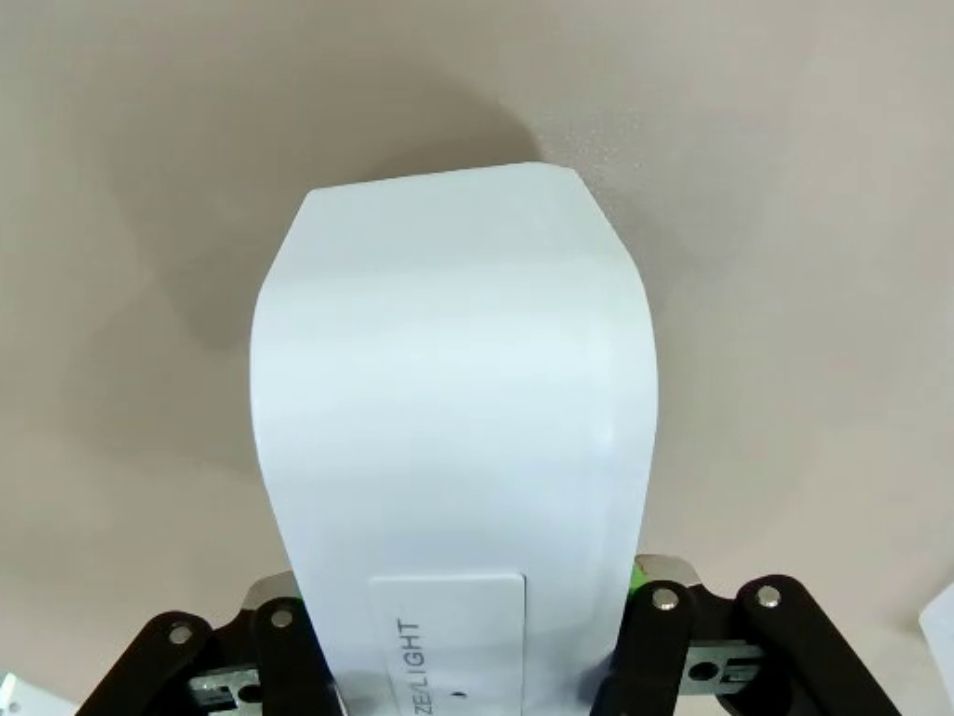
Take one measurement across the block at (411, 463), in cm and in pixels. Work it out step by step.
Physical size ≈ 4.6 cm
Edges: (263, 474), (652, 446)
Apparent size = √((652 − 263)² + (474 − 446)²) = 390 px
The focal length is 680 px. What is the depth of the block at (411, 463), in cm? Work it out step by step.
Distance = focal length × physical size ÷ apparent size = 680 × 4.6 ÷ 390 = 8.0 cm
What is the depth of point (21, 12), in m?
0.111
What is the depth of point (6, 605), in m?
0.202
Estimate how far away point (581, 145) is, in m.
0.130
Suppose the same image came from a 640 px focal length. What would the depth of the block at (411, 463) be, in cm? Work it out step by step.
Distance = focal length × physical size ÷ apparent size = 640 × 4.6 ÷ 390 = 7.5 cm
